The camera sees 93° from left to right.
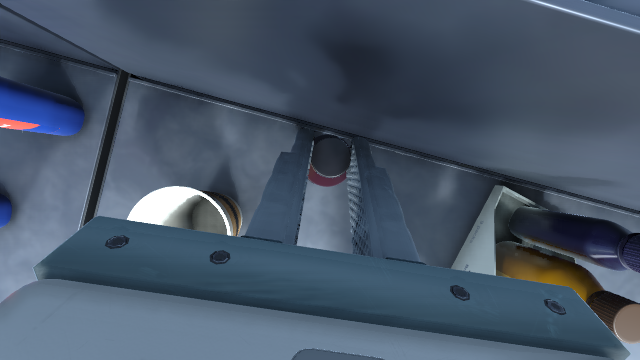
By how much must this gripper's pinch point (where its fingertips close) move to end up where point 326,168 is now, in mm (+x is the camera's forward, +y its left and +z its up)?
(-17, 3, -14)

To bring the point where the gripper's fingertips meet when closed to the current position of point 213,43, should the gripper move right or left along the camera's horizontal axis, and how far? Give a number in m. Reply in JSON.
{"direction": "left", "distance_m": 0.071}

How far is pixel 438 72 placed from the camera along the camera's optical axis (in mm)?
138

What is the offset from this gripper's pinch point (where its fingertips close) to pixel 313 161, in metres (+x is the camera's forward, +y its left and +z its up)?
(-0.017, 0.012, -0.009)

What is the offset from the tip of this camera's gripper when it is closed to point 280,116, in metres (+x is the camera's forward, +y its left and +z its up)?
(0.185, 0.059, 0.062)

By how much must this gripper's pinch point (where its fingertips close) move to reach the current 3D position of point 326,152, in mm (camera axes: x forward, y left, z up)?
(-17, 3, -4)

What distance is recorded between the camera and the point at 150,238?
0.241 ft

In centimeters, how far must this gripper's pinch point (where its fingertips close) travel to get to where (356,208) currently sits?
7.7

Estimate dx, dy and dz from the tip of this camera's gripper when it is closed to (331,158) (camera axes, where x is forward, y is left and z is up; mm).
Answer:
(-17, 0, -7)

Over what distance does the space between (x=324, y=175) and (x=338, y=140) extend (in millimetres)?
24

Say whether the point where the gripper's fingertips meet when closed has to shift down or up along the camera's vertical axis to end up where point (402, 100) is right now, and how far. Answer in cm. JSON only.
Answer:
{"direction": "up", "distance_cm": 3.0}

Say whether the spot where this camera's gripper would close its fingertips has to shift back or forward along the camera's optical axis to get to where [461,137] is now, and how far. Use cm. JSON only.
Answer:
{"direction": "forward", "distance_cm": 4.3}

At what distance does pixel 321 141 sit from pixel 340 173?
0.023 m

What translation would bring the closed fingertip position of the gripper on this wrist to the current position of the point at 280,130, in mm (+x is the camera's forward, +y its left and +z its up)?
(161, 56, 39)

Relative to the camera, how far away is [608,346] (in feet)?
0.218

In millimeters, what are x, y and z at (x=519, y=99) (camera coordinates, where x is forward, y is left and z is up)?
(145, -95, 39)

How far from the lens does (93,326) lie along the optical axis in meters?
0.052

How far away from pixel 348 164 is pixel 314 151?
2.3cm

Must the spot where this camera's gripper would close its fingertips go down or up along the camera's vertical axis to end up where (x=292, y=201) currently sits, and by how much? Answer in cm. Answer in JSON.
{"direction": "down", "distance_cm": 2.9}

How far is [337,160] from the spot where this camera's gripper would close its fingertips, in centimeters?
1.9
